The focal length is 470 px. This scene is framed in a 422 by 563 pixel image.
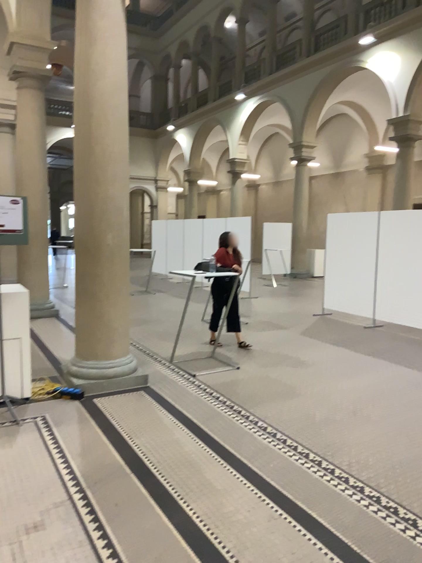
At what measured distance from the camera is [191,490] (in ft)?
9.23

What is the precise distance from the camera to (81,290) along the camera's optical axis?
457cm

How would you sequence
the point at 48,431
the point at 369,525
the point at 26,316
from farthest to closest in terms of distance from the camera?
the point at 26,316 → the point at 48,431 → the point at 369,525

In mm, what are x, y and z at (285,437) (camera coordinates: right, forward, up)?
(575, 3568, -1234)

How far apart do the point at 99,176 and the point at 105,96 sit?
73 centimetres

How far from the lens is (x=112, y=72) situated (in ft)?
14.2

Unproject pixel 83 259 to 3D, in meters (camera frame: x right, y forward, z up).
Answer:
(-1.22, 4.51, 0.15)

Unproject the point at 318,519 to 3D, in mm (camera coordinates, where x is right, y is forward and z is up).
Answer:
(588, 2539, -1318)

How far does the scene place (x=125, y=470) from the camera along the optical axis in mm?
3020

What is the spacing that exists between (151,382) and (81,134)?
8.23 feet

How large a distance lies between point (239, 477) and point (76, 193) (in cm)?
292

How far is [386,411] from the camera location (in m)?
4.13

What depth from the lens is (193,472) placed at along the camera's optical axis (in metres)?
3.02

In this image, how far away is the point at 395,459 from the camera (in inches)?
127

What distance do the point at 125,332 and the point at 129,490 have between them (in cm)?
206

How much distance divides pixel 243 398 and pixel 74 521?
2175 millimetres

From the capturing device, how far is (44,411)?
156 inches

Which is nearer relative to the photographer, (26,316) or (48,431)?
(48,431)

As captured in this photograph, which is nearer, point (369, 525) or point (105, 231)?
point (369, 525)

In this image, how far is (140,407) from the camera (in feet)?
13.4

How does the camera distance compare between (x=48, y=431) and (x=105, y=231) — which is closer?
(x=48, y=431)

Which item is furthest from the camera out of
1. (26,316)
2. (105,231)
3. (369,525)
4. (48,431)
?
(105,231)

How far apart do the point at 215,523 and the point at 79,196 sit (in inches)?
123
